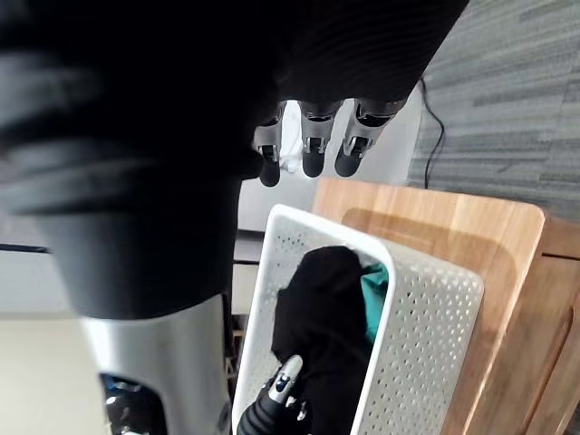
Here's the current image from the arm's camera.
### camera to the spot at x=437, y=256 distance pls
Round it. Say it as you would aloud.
thirty-eight centimetres

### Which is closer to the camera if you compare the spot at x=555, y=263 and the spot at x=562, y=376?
the spot at x=555, y=263

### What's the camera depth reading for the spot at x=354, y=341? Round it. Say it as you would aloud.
thirty-three centimetres

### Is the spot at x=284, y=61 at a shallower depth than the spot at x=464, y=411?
yes

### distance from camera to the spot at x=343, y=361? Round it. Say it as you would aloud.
thirty-two centimetres

